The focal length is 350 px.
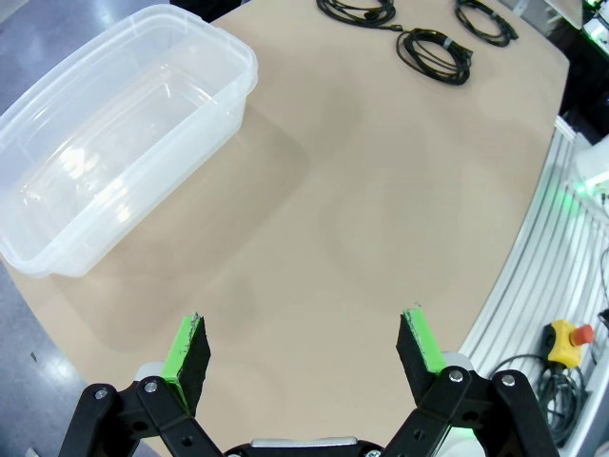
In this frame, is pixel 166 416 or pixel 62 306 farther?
pixel 62 306

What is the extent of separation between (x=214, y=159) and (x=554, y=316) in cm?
70.0

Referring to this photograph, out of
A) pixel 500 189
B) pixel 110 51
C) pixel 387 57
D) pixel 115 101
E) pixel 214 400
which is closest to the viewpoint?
pixel 214 400

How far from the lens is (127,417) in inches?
3.26

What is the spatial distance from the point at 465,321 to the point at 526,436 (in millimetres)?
363

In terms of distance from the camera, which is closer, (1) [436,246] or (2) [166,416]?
(2) [166,416]

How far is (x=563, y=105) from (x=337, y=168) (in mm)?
1942

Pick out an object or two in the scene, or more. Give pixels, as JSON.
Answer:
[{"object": "clear plastic tub", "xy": [239, 86]}]

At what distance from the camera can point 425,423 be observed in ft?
0.237

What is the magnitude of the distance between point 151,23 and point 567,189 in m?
0.936

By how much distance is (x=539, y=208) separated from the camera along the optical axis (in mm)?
645

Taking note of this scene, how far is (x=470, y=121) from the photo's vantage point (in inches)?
19.64

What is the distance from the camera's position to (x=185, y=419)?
3.04 inches

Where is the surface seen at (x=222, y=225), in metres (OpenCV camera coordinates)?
(-0.094, -0.010, 0.389)

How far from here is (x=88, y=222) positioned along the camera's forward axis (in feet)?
0.853

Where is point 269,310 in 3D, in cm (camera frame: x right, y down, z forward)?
(-3.6, 8.3, 36.5)

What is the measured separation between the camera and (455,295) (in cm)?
39.8

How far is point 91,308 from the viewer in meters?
0.336
